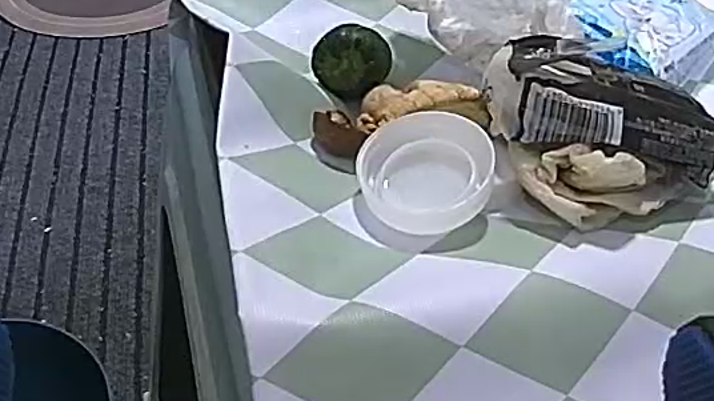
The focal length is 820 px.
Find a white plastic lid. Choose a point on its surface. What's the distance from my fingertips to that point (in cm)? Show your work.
Where the fingertips would meet: at (330, 300), depth ≈ 13.1 cm
White plastic lid: at (424, 176), depth ≈ 24.5 cm
Forward = object depth - fingertip depth = 24.5 - 13.1 = 11.4 cm
Right of the fingertips ≈ 2.8 cm
Down from the fingertips ≈ -0.8 cm
Straight-line distance = √(forward² + right² + down²) = √(11.4² + 2.8² + (-0.8)²) = 11.8 cm
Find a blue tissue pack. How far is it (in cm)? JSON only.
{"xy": [645, 17], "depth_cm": 31.2}
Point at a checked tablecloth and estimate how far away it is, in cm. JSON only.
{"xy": [540, 379], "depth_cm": 19.3}
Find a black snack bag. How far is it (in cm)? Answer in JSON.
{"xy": [620, 112], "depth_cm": 23.2}
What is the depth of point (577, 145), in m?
0.231
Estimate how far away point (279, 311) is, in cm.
19.3
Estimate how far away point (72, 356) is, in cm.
38.5
